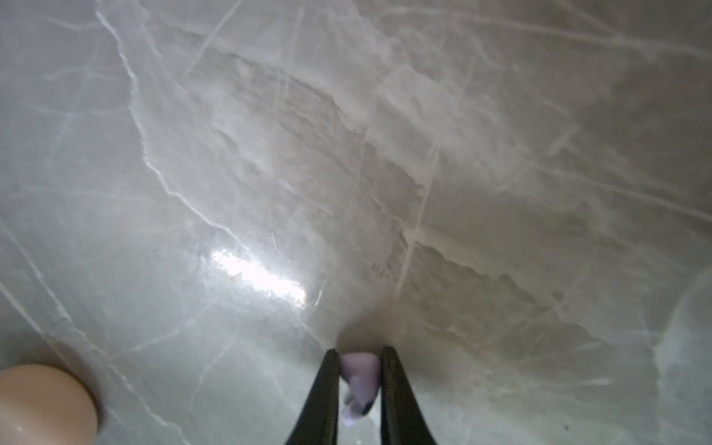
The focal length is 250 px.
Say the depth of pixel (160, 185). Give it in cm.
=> 9.0 cm
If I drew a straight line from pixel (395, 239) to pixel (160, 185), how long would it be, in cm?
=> 8.6 cm
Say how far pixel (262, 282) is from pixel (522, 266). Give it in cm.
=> 9.4 cm
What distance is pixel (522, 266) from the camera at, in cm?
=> 8.6 cm
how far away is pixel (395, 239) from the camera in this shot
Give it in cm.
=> 8.8 cm
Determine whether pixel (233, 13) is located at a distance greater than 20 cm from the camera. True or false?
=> False
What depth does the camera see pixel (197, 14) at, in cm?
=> 7.8 cm
